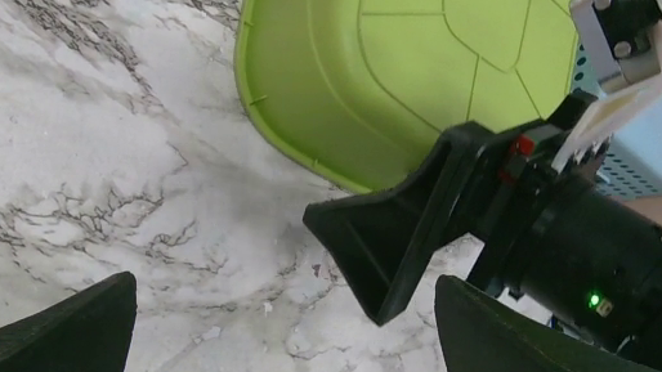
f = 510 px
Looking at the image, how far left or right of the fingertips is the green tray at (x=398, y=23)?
Just about 6.1 centimetres to the right.
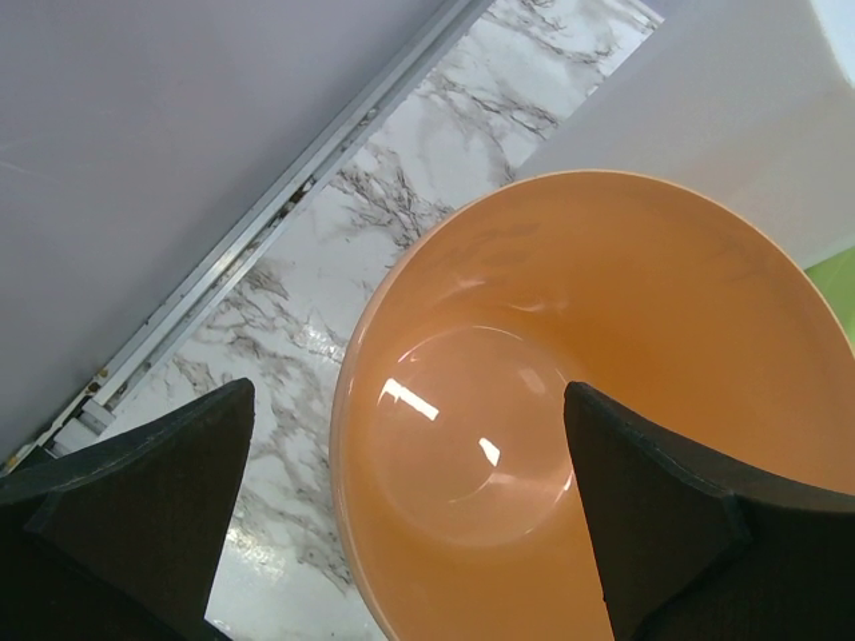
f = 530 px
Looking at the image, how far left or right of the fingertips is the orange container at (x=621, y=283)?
Just about 12.5 centimetres to the right.
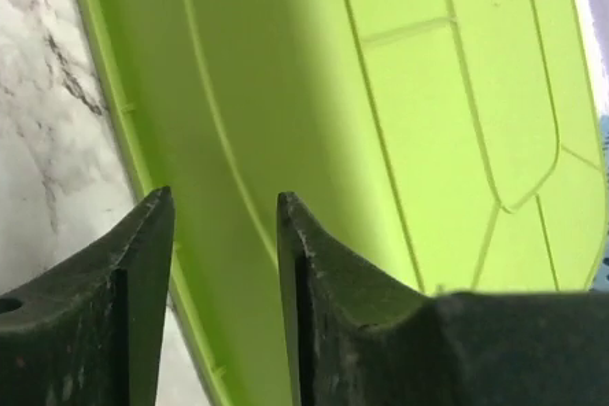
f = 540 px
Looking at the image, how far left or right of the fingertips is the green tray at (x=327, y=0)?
Just about 2.8 centimetres to the right.
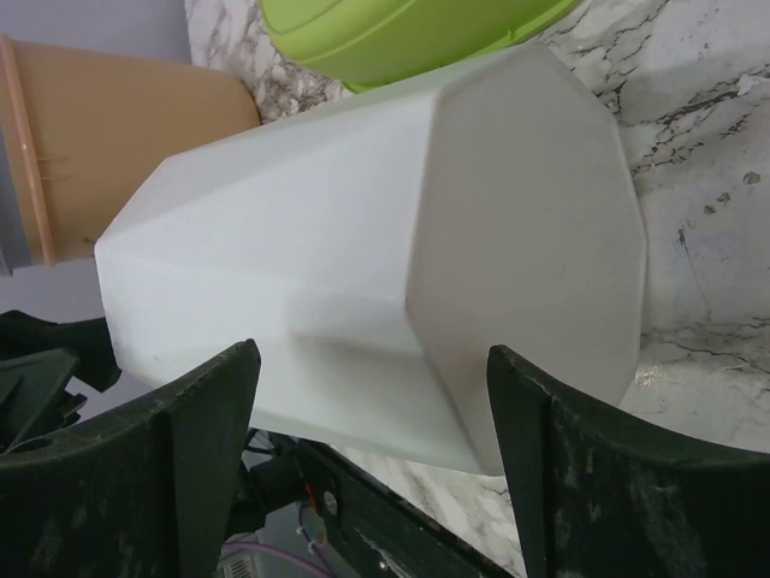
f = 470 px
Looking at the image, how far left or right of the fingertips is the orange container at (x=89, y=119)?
Just about 27.7 centimetres to the left.
